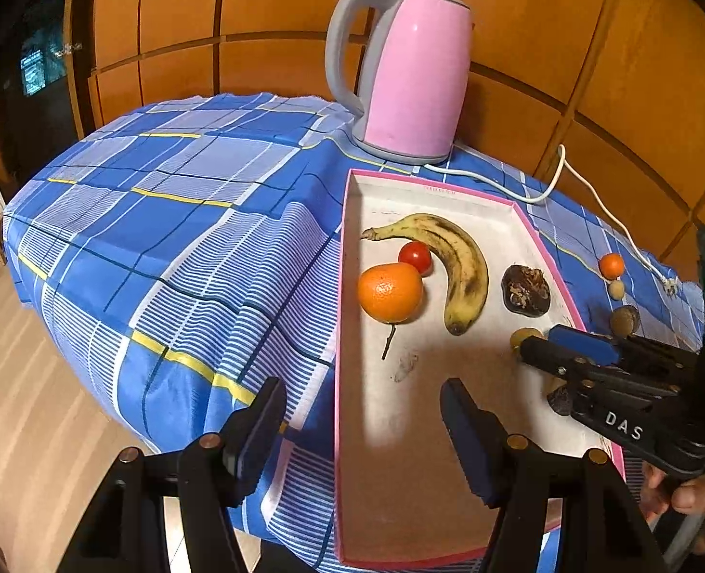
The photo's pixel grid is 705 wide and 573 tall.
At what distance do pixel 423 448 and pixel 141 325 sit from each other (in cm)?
19.6

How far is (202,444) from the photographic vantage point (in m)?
0.068

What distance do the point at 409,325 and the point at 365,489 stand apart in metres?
0.108

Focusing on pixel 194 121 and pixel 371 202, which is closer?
pixel 371 202

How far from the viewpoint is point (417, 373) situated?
172 millimetres

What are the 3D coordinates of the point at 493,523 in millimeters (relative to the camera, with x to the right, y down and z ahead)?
(78, 131, 111)

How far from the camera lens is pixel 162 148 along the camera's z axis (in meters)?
0.358

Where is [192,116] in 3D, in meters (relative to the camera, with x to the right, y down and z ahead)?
(-0.322, -0.344, 0.459)

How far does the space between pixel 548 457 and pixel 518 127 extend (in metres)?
0.546

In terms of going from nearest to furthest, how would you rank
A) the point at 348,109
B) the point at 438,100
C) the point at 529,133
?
the point at 438,100 → the point at 348,109 → the point at 529,133

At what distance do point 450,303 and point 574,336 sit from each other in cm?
9.6

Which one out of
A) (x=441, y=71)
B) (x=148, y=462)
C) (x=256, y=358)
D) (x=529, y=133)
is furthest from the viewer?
(x=529, y=133)

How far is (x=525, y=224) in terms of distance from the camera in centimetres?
26.6

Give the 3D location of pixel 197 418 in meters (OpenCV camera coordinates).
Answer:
(-0.085, 0.070, 0.134)

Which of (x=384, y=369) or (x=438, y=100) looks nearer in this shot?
(x=384, y=369)

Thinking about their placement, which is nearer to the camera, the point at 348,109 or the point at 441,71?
the point at 441,71

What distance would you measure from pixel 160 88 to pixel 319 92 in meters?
0.544

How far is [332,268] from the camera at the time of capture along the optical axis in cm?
22.4

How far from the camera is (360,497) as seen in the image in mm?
120

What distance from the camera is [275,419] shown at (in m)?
0.096

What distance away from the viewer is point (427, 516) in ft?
0.378

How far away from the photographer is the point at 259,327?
0.506 ft

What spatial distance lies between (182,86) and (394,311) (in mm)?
858
